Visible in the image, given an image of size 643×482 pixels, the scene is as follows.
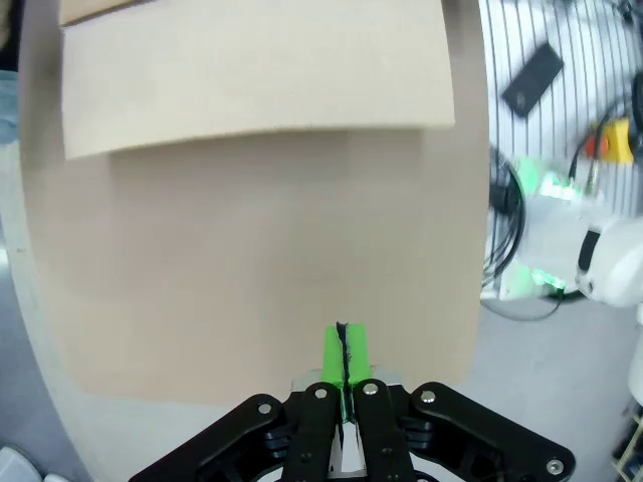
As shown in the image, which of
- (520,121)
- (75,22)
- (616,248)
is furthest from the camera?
(520,121)

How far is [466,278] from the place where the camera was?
16.56 inches

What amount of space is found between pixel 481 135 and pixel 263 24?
268 mm

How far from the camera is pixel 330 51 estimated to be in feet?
0.820

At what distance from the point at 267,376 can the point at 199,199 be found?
0.236m

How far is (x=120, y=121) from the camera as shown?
9.83 inches

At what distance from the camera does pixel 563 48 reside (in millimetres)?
476

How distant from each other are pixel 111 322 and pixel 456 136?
1.591ft

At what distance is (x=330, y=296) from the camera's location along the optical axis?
0.419m

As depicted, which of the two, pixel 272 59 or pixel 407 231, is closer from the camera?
pixel 272 59

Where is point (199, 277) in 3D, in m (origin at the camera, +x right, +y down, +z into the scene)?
(-0.140, 0.037, 0.408)

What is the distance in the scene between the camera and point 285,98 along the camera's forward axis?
25.4 cm

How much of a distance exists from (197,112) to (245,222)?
0.525ft

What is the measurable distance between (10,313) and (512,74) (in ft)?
7.035

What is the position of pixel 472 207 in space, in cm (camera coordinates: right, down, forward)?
(17.9, -4.5, 39.9)

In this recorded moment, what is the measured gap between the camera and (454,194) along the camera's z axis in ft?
1.291

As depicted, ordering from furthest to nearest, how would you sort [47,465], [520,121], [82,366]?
1. [47,465]
2. [520,121]
3. [82,366]

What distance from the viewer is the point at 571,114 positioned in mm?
508

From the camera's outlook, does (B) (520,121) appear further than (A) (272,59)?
Yes

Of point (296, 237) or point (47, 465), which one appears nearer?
point (296, 237)

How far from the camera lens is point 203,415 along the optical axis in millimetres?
1474

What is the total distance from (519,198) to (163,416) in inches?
65.76

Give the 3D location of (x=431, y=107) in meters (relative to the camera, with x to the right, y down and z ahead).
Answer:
(0.087, -0.107, 0.260)
